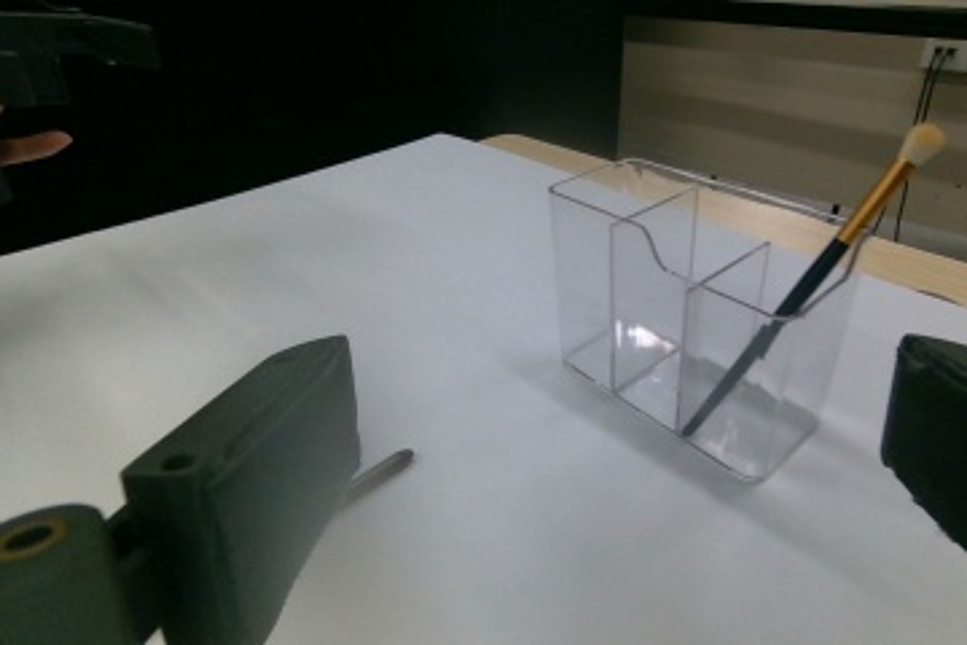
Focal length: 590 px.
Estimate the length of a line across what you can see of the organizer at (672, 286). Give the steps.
Actual size ≈ 14.6 cm
Edge pixels: (551, 213), (827, 389)
Size in the image = √((827 − 551)² + (389 − 213)²) = 327 px
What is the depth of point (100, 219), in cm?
74.1
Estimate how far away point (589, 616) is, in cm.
20.4
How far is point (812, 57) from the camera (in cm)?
135.9
